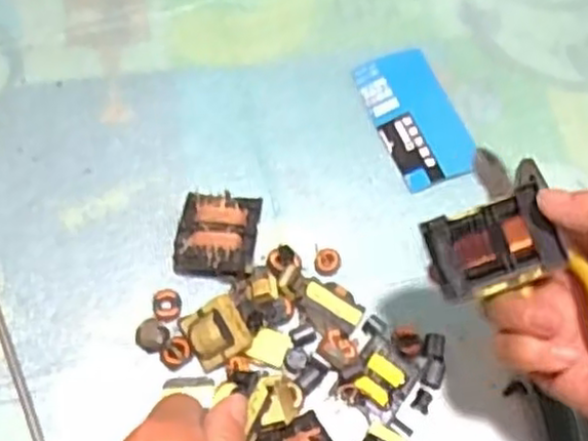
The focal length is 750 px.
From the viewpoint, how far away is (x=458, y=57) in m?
0.568

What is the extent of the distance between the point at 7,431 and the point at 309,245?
21.6 cm

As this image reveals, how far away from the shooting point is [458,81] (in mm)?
558

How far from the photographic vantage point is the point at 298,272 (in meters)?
0.473

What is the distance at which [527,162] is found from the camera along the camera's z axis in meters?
0.517

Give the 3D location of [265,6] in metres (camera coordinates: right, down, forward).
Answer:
(-0.022, -0.164, 0.575)

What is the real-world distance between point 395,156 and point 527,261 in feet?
0.665

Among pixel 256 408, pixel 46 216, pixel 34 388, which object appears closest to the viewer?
pixel 256 408

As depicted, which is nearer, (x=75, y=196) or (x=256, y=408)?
(x=256, y=408)

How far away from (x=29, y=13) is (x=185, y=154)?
17.2 centimetres

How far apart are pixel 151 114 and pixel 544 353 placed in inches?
12.69

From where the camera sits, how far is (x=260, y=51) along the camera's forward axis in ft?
1.844

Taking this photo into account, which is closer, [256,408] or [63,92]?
[256,408]

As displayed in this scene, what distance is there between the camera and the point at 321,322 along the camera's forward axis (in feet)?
1.547

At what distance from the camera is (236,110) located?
542mm

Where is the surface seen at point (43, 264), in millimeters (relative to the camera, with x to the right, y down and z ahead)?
(-161, 28, 483)

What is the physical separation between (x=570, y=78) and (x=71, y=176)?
1.215ft

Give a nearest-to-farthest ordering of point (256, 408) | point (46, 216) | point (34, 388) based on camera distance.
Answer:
point (256, 408) → point (34, 388) → point (46, 216)

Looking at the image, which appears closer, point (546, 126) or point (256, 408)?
point (256, 408)

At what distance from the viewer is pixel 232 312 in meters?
0.448

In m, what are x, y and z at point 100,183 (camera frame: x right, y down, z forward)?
(-0.132, -0.025, 0.511)

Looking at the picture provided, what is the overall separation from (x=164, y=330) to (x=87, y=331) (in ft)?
0.161

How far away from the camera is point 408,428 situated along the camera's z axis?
449 millimetres
